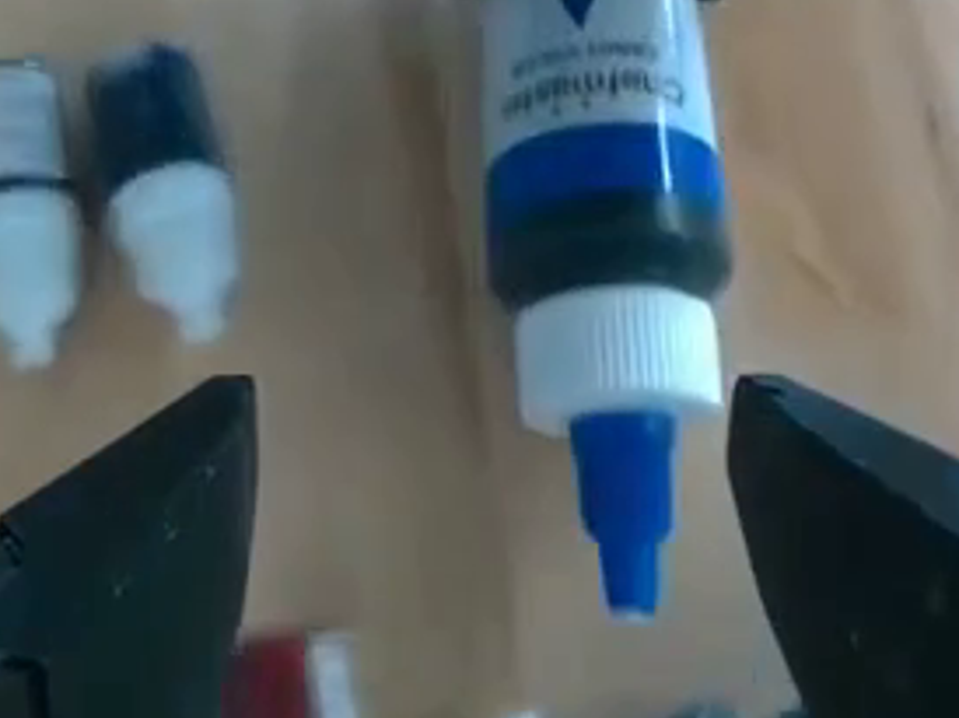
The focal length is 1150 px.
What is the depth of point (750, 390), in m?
0.105
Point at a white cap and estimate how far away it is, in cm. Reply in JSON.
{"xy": [15, 225], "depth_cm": 17.1}
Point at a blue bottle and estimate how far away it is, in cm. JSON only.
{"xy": [607, 190], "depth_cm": 13.6}
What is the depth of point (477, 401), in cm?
17.5
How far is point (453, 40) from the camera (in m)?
0.202
